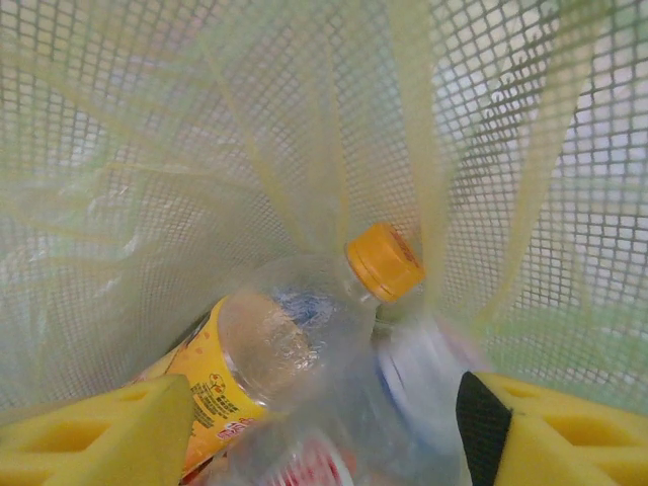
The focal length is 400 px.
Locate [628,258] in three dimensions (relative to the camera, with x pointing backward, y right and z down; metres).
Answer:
(-0.090, 0.071, 0.003)

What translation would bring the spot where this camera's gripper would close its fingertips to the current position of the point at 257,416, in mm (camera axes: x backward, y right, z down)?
(-77, -28, 39)

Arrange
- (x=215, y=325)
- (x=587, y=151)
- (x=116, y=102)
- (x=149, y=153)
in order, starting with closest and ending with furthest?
1. (x=587, y=151)
2. (x=116, y=102)
3. (x=149, y=153)
4. (x=215, y=325)

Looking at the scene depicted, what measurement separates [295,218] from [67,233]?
0.09m

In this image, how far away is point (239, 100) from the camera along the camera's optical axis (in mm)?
120

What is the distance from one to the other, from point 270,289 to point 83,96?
99 mm

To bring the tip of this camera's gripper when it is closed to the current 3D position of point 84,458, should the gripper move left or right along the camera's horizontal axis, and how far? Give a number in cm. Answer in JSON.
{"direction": "left", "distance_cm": 3.6}

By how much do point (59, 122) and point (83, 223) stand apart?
0.161 ft

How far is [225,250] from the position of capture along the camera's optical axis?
0.23 m

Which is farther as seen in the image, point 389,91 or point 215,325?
point 215,325

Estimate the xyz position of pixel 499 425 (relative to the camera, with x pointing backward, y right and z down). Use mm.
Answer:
(-73, 33, 34)

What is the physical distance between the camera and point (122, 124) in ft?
0.39

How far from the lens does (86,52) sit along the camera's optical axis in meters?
0.10

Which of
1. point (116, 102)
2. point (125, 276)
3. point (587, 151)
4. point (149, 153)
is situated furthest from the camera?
point (125, 276)

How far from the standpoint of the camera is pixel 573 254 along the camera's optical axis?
102mm

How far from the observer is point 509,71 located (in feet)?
0.27

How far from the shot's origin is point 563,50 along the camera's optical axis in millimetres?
74

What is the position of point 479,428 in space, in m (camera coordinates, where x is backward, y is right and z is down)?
(-0.082, 0.033, 0.038)

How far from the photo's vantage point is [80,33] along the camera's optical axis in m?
0.09

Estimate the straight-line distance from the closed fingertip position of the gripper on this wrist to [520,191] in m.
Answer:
0.07

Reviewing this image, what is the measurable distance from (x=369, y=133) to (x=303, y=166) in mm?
34

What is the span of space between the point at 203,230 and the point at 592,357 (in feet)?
0.54

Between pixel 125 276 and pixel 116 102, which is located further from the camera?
pixel 125 276

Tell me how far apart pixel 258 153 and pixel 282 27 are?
0.05 m

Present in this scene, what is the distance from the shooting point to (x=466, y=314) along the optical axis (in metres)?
0.16

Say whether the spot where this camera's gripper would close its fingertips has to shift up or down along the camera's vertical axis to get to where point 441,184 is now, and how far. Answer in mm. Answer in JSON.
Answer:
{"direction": "up", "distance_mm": 53}

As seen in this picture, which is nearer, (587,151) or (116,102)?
(587,151)
